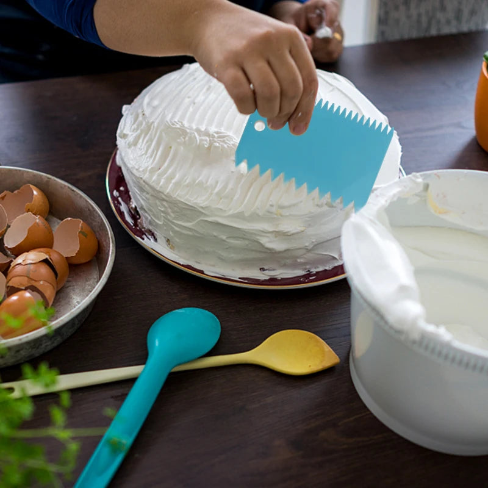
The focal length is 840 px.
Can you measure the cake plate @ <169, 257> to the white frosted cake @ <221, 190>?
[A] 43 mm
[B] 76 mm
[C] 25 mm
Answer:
[B] 76 mm
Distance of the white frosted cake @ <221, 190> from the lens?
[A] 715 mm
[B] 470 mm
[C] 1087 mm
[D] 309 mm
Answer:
[A] 715 mm
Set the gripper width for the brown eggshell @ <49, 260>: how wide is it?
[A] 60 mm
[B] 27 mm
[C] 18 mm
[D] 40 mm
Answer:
[D] 40 mm
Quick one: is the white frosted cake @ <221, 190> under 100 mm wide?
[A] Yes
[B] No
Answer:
[B] No
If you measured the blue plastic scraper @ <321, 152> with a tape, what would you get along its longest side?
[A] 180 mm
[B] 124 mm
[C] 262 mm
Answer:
[B] 124 mm
